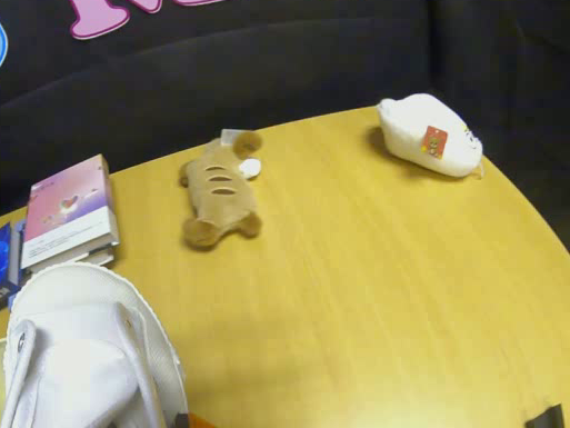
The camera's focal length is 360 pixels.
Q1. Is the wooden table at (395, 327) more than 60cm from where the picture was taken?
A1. nope

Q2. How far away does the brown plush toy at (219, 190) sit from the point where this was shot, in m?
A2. Around 0.540m.

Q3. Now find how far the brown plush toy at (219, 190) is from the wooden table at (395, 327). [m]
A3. Approximately 0.328m.

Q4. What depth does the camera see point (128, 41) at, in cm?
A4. Roughly 58.7cm from the viewpoint.

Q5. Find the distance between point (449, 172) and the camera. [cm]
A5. 57.1cm, roughly.

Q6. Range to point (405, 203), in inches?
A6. It's roughly 22.1in from the lens.

